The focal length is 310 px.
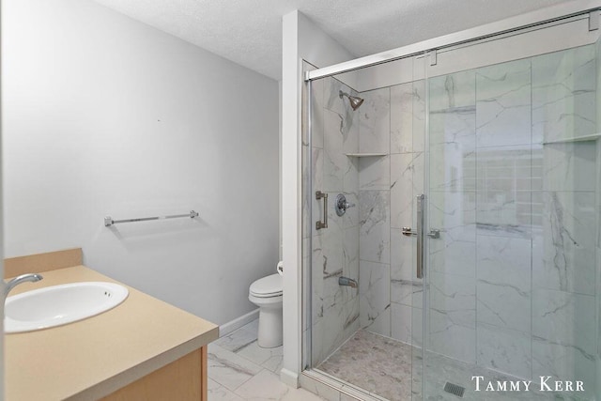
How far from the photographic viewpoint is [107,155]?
1.88 metres

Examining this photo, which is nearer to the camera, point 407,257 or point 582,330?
point 582,330

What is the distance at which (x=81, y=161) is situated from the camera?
176cm

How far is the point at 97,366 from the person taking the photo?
799 millimetres

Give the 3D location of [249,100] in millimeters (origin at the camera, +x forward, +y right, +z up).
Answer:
(2811, -467, 909)

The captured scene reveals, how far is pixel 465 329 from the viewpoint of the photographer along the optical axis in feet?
5.42

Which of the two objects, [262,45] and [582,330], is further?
[262,45]

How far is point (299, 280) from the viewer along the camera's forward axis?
1.99 meters

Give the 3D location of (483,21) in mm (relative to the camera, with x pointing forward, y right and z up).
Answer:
(2041, 1212, 1190)

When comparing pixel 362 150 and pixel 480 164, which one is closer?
pixel 480 164

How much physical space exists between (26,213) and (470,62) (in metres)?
2.41

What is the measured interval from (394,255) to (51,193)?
7.68 feet

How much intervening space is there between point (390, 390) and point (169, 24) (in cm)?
275

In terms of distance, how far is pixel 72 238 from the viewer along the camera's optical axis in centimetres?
173

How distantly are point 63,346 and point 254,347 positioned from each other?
5.67 ft

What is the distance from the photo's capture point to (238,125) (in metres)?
2.71

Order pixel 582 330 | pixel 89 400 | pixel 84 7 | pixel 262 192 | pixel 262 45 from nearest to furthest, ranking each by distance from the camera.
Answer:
pixel 89 400, pixel 582 330, pixel 84 7, pixel 262 45, pixel 262 192

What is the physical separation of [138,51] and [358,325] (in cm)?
269

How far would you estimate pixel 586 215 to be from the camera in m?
1.40

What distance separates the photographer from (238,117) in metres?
2.71

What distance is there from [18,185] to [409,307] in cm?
266

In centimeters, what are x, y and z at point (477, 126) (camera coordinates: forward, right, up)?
(162, 93, 39)

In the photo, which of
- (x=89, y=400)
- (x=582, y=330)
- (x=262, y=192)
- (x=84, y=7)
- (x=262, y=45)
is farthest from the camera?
(x=262, y=192)
